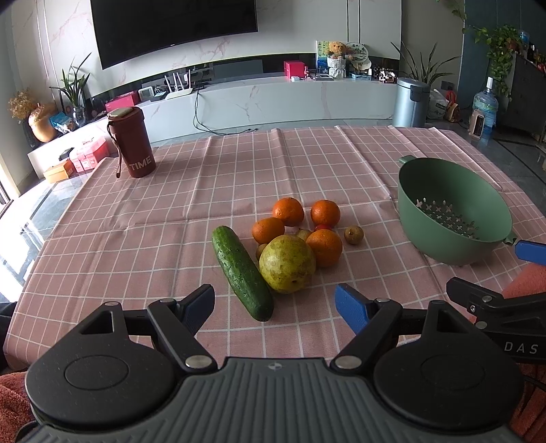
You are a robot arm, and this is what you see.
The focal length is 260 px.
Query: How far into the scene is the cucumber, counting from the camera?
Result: 28.4 cm.
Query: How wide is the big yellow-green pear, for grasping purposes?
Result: 6.2 cm.
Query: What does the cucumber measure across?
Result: 3.8 cm.
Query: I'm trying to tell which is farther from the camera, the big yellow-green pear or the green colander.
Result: The green colander.
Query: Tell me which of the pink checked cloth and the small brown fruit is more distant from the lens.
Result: The pink checked cloth.
